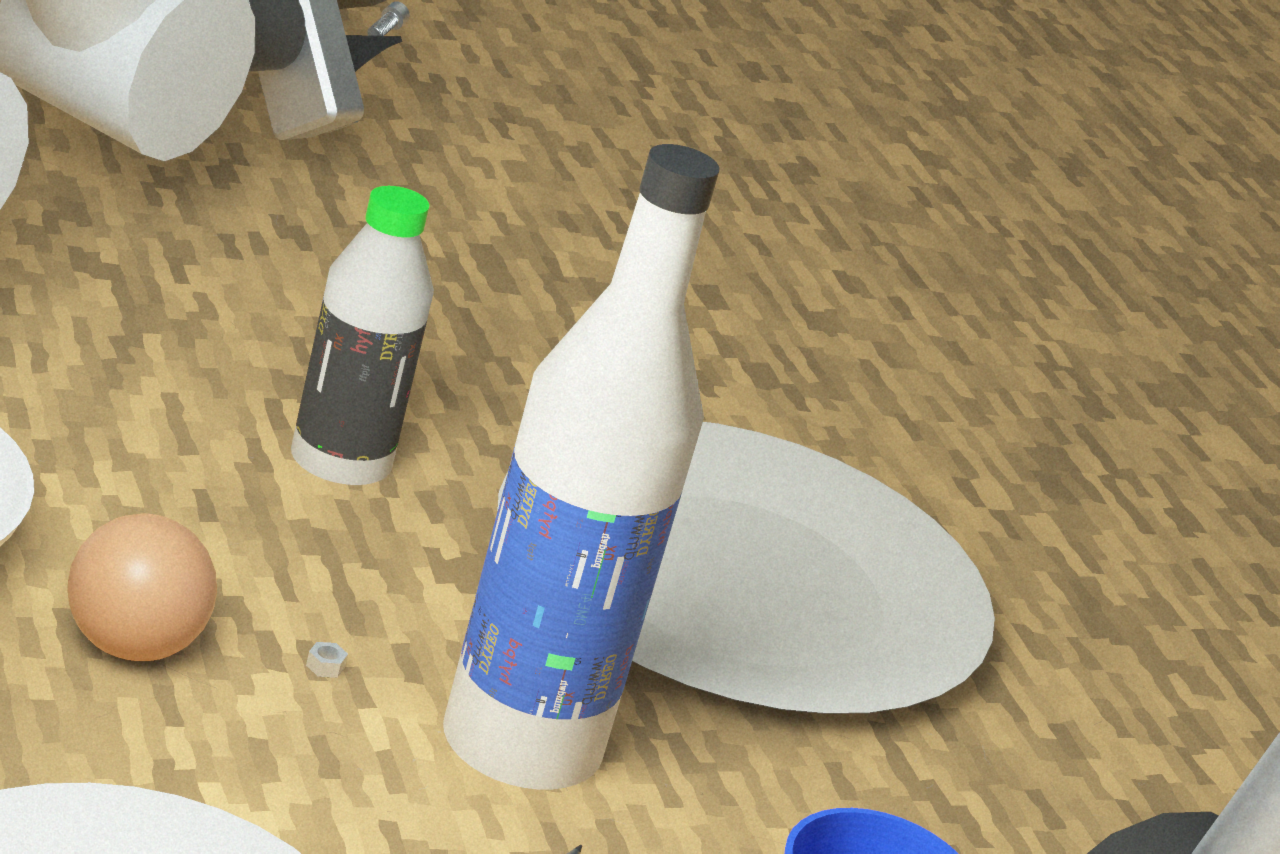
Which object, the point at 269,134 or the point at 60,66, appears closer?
the point at 60,66

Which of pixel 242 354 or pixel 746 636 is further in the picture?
pixel 242 354

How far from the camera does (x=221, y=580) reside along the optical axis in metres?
1.362

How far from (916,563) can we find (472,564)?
0.247 metres

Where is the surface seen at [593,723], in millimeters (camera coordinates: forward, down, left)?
(1274, 133, 21)

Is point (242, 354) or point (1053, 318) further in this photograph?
point (1053, 318)

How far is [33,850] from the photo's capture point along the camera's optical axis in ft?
3.771

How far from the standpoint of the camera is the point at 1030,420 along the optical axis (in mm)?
1716

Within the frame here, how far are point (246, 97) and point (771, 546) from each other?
1.775 ft

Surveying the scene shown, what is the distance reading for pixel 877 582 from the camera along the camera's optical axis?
150.0 centimetres

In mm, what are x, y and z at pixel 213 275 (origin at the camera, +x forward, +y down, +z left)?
(1621, -87, 244)

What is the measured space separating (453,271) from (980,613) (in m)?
0.413

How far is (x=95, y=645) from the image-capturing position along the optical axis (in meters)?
1.277

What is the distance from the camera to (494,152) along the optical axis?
6.099ft

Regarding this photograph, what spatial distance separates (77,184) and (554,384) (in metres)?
0.574

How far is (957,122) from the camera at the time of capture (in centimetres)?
210.5

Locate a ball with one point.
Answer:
(142,587)

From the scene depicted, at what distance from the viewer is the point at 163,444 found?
1.454m

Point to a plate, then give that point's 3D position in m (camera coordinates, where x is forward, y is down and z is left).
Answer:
(808, 585), at (1.482, 0.083, -0.088)
